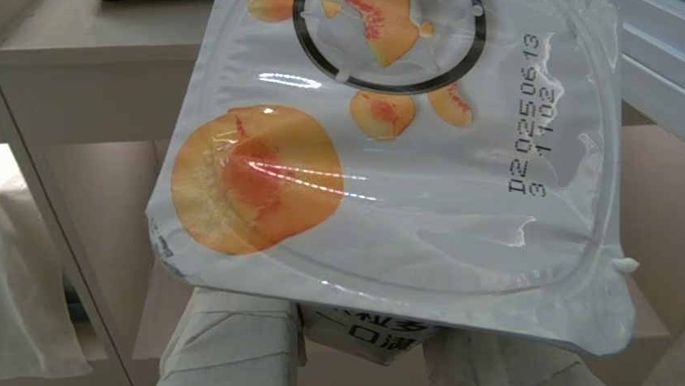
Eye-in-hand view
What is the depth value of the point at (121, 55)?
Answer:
17.3 inches
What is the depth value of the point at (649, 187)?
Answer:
34.8 inches
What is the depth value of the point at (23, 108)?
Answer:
18.6 inches
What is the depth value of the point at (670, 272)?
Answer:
33.6 inches
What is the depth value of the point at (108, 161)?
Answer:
27.3 inches
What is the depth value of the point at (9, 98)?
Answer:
18.3 inches
